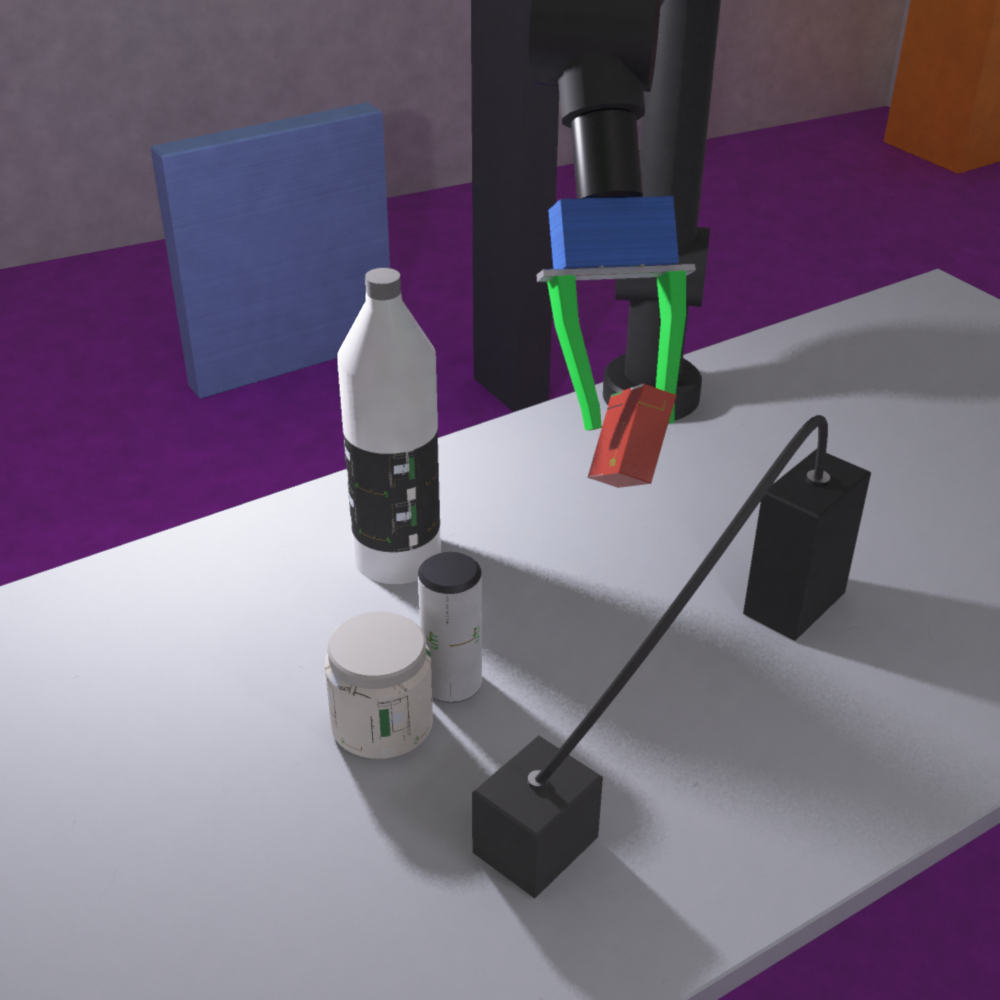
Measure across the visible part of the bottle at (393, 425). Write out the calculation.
Physical span ~ 8.6 cm
Edge pixels: (343, 427), (437, 424)
Span in the image = sqrt((437 - 343)**2 + (427 - 424)**2) = 94 px
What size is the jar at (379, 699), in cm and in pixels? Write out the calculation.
Physical span ~ 12.1 cm
Edge pixels: (375, 612), (382, 758)
Span in the image = sqrt((382 - 375)**2 + (758 - 612)**2) = 146 px
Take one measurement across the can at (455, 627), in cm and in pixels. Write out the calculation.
Physical span ~ 5.1 cm
Edge pixels: (420, 627), (481, 627)
Span in the image = 481 - 420 = 61 px
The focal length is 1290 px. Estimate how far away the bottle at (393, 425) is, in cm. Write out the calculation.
Depth = focal length * physical span / span in the image = 1290 * 8.6 / 94 = 118.0 cm
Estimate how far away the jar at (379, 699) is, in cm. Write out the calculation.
Depth = focal length * physical span / span in the image = 1290 * 12.1 / 146 = 106.9 cm
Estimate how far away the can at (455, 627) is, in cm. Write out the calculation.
Depth = focal length * physical span / span in the image = 1290 * 5.1 / 61 = 107.9 cm
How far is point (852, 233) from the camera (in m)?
3.51
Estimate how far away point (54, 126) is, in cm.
317.6
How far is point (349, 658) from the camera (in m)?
1.04
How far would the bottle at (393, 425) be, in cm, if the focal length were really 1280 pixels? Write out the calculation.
Depth = focal length * physical span / span in the image = 1280 * 8.6 / 94 = 117.1 cm
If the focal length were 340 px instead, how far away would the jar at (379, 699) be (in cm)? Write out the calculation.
Depth = focal length * physical span / span in the image = 340 * 12.1 / 146 = 28.2 cm
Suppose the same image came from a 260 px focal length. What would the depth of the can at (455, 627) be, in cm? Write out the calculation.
Depth = focal length * physical span / span in the image = 260 * 5.1 / 61 = 21.7 cm
